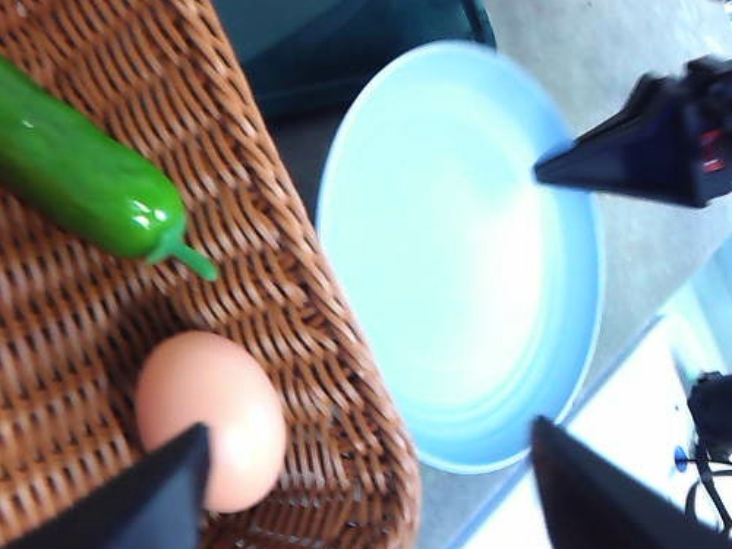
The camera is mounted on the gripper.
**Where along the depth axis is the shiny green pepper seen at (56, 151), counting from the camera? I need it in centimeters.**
20.5cm

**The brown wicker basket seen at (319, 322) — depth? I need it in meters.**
0.234m

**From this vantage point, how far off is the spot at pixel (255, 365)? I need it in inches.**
9.0in

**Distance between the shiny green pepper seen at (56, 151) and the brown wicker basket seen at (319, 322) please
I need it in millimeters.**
99mm

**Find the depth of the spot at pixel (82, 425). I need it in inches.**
8.8in

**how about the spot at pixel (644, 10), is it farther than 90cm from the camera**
no

